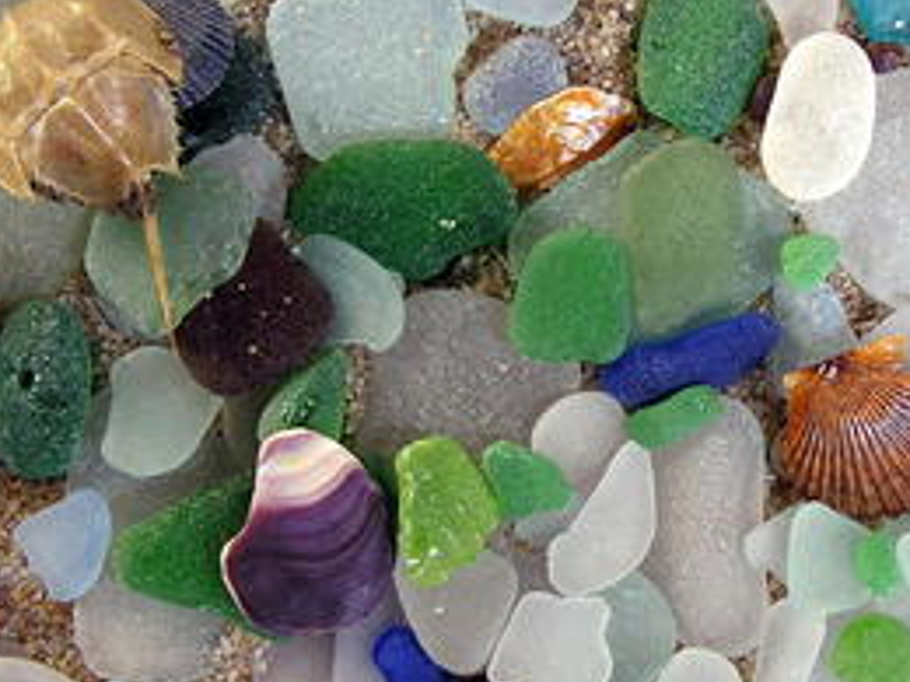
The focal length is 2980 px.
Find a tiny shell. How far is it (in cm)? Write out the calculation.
Position in the image: (309, 540)
Edge pixels: (302, 634), (316, 435)
Span in pixels = √((316 − 302)² + (634 − 435)²) = 199 px
Real span ≈ 2.6 cm
Distance from the camera = focal length × real span ÷ span in pixels = 2980 × 2.6 ÷ 199 = 38.9 cm
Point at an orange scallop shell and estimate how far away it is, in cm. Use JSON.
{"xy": [869, 431], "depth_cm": 40.0}
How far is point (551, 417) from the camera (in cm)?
40.0
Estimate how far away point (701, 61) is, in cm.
40.1
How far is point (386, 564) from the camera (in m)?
0.40
